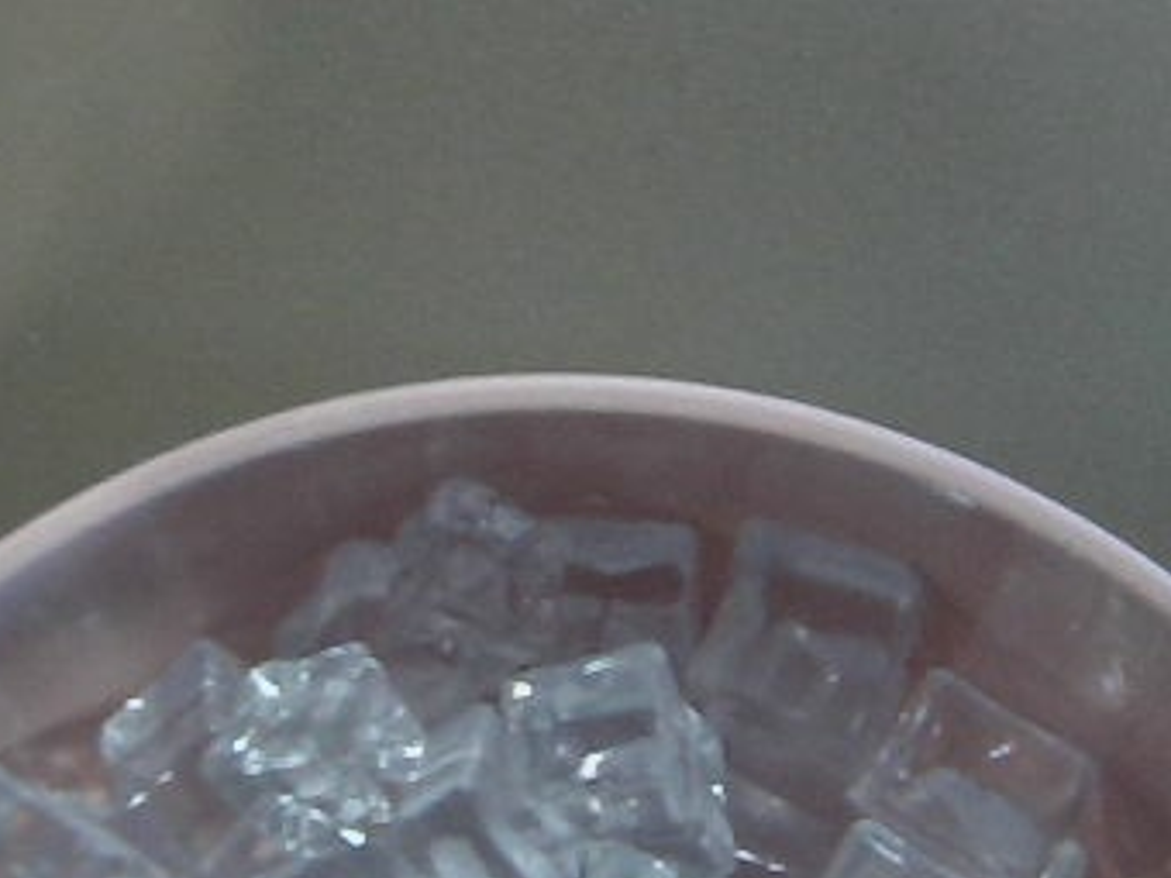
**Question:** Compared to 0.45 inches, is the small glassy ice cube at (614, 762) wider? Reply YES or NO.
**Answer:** YES

